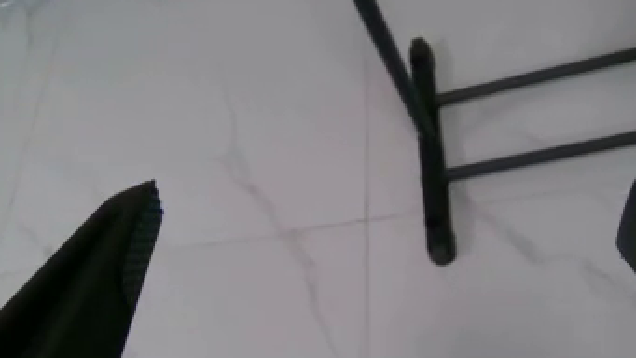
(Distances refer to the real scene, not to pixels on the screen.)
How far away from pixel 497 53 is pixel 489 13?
87 mm

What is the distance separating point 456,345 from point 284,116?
52.5 centimetres

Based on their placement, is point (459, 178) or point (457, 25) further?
point (457, 25)

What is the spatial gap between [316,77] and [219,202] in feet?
0.958

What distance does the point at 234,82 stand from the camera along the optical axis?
1216 millimetres

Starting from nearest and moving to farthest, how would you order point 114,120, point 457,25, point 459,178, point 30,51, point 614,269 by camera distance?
1. point 614,269
2. point 459,178
3. point 457,25
4. point 114,120
5. point 30,51

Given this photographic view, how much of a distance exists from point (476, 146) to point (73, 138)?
85.2 centimetres

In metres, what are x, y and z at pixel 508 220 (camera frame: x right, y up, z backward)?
(0.274, -0.061, -0.863)

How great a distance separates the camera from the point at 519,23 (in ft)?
3.352

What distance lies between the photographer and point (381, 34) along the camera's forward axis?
0.752 meters

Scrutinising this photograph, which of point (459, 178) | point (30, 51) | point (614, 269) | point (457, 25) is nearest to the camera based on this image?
point (614, 269)

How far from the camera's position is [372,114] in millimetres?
1050

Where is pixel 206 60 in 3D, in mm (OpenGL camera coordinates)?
(-228, 241, -1277)

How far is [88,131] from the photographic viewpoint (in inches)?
51.71

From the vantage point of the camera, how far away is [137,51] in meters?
1.379

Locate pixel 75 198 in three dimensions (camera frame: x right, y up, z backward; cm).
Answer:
(-48.2, -4.1, -123.1)

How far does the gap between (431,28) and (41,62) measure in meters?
0.952

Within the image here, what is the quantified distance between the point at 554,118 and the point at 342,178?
0.344 metres

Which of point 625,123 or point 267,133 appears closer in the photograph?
point 625,123

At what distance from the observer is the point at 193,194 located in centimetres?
111.5

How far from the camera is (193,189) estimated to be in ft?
3.684

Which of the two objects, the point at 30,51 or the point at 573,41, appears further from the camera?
the point at 30,51

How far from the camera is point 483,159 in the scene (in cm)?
92.6
